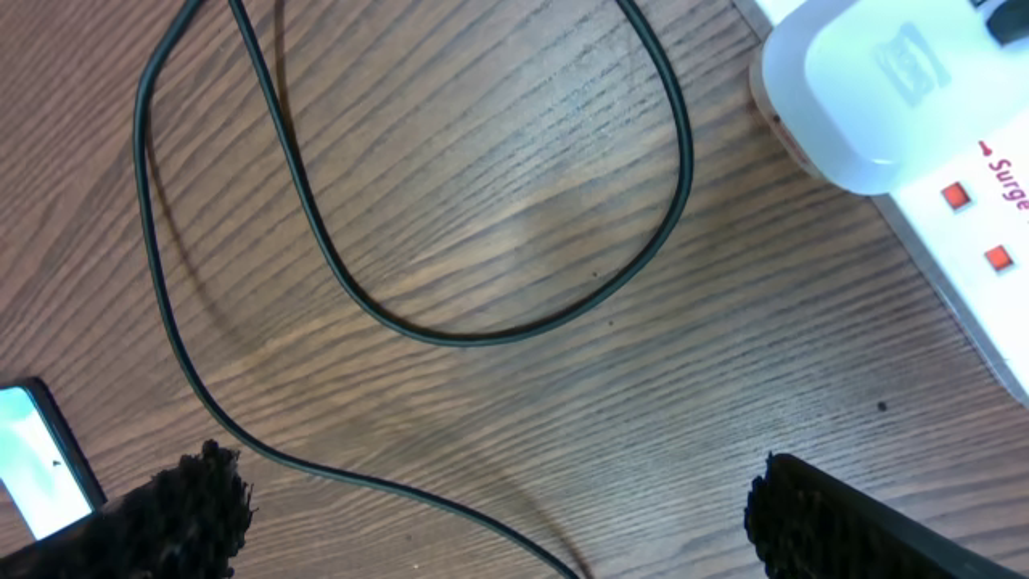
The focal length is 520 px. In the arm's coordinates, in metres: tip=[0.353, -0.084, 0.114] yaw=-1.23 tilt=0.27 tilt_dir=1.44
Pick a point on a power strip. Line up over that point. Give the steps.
Power strip: at (981, 256)
Where the gripper would land: (585, 286)
Error right in the picture: about 0.115 m
Error up in the picture: about 0.026 m
Picture right, in the arm's axes = (cos(yaw), sin(yaw)) = (cos(-1.23), sin(-1.23)) = (0.334, -0.942)
Picture up, in the arm's axes = (-sin(yaw), cos(yaw)) = (0.942, 0.334)
Move = error right * picture right + error up * picture up = 0.115 * (0.334, -0.942) + 0.026 * (0.942, 0.334) = (0.063, -0.100) m
Target = tip + move = (0.353, -0.084) + (0.063, -0.100) = (0.416, -0.184) m
Distance to move = sqrt(0.063^2 + (-0.100)^2) = 0.118 m
Lined up to begin with (within 0.02 m)? 0.118 >= 0.02, so no
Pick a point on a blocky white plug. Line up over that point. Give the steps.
Blocky white plug: at (870, 89)
Where the gripper would land: (585, 286)
Error right in the picture: about 0.067 m
Error up in the picture: about 0.070 m
Picture right, in the arm's axes = (cos(yaw), sin(yaw)) = (cos(-1.23), sin(-1.23)) = (0.334, -0.942)
Picture up, in the arm's axes = (-sin(yaw), cos(yaw)) = (0.942, 0.334)
Move = error right * picture right + error up * picture up = 0.067 * (0.334, -0.942) + 0.070 * (0.942, 0.334) = (0.088, -0.040) m
Target = tip + move = (0.353, -0.084) + (0.088, -0.040) = (0.441, -0.124) m
Distance to move = sqrt(0.088^2 + (-0.040)^2) = 0.097 m
Lined up to begin with (within 0.02 m)? 0.097 >= 0.02, so no
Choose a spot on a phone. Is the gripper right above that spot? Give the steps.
Phone: at (39, 459)
Where the gripper would land: (585, 286)
Error right in the picture: about -0.334 m
Error up in the picture: about -0.141 m
Picture right, in the arm's axes = (cos(yaw), sin(yaw)) = (cos(-1.23), sin(-1.23)) = (0.334, -0.942)
Picture up, in the arm's axes = (-sin(yaw), cos(yaw)) = (0.942, 0.334)
Move = error right * picture right + error up * picture up = -0.334 * (0.334, -0.942) + (-0.141) * (0.942, 0.334) = (-0.244, 0.268) m
Target = tip + move = (0.353, -0.084) + (-0.244, 0.268) = (0.109, 0.184) m
Distance to move = sqrt((-0.244)^2 + 0.268^2) = 0.362 m
Lined up (within 0.02 m)? 0.362 >= 0.02, so no
